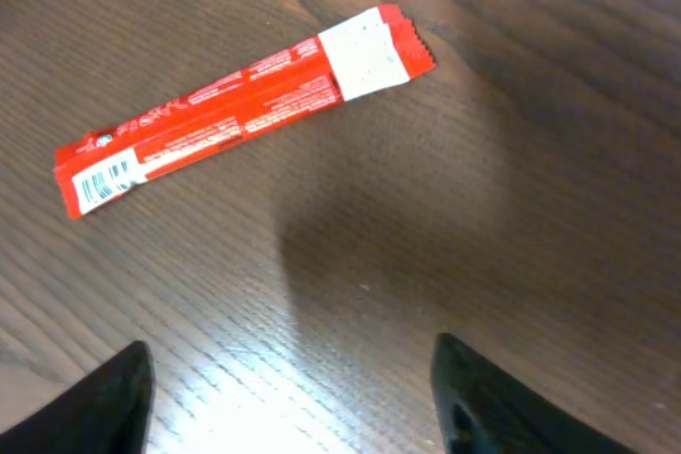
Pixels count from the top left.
(1) what's the forward distance to the red packet at pixel (366, 56) from the fingertips along the tool axis
(a) 9.4 centimeters
(b) 43.0 centimeters
(c) 15.6 centimeters
(d) 25.9 centimeters
Solution: a
(2) Does the direction the gripper faces take it within 4.2 centimeters of the barcode at pixel (105, 180)?
(a) No
(b) Yes
Solution: a
(3) Right or left: which way to slide the gripper toward the red packet at pixel (366, 56)?
(a) right
(b) left
Solution: a
(4) wrist view, how much up or down to line the jaws with the red packet at pixel (366, 56)?
(a) down: 6.5 centimeters
(b) up: 6.5 centimeters
Solution: b
(5) How far should the end effector advance along its axis to be level with the barcode at pixel (105, 180)?
(a) 8.7 centimeters
(b) 23.9 centimeters
(c) 14.4 centimeters
Solution: a
